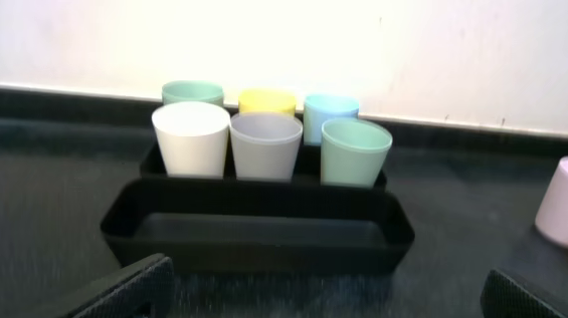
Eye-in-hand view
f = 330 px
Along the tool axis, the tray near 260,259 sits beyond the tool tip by 13.8 cm.
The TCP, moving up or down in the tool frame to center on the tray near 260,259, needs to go 10.3 cm down.
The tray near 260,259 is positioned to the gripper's left.
